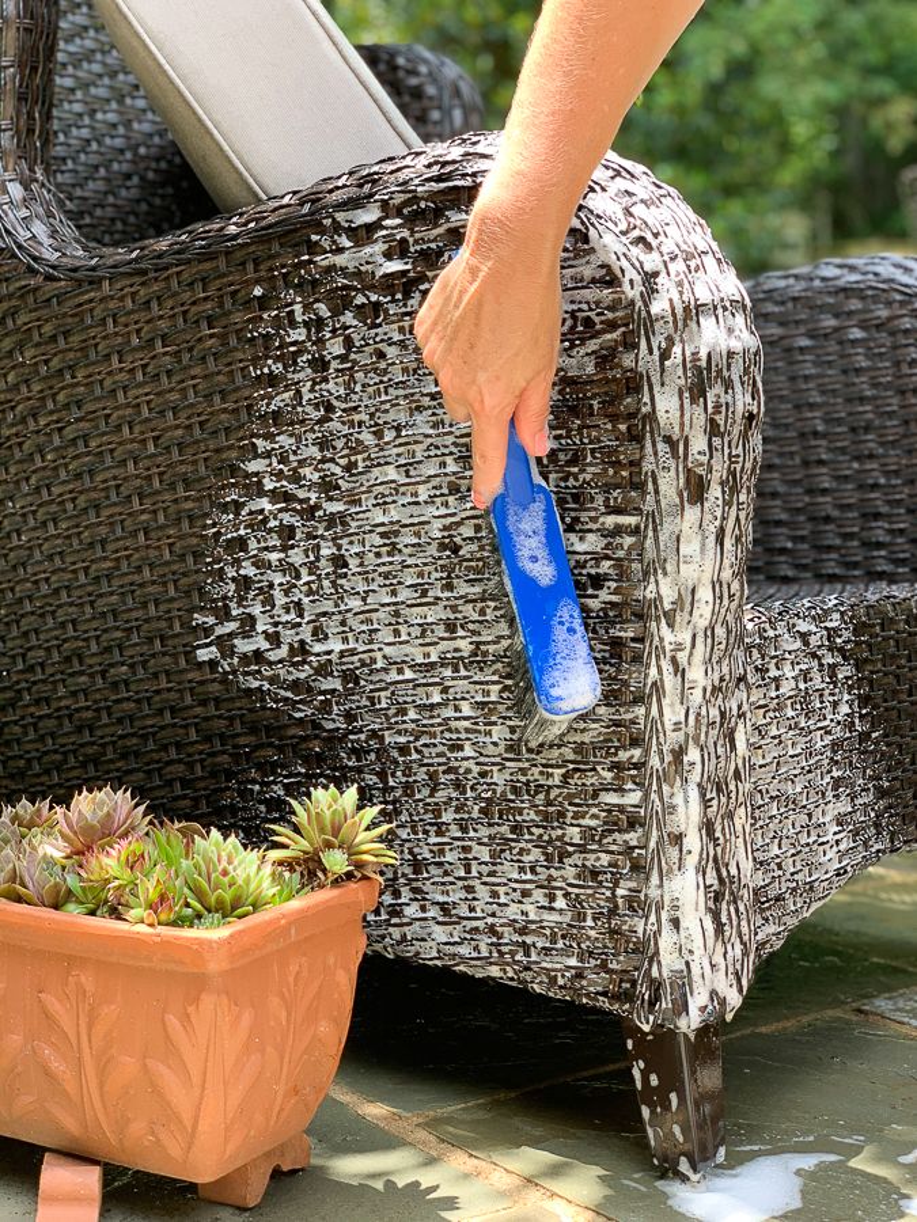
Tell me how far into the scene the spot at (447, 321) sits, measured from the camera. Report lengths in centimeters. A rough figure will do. It's 132 cm away.
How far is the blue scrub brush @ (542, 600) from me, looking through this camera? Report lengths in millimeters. It's about 1346 mm away.
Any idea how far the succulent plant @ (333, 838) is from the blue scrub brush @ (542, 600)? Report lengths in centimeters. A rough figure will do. 20 cm or so.
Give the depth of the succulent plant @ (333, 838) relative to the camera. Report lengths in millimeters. 1385 mm, roughly.
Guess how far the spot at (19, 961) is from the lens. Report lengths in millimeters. 1374 mm from the camera.
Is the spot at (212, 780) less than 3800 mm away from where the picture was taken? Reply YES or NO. YES
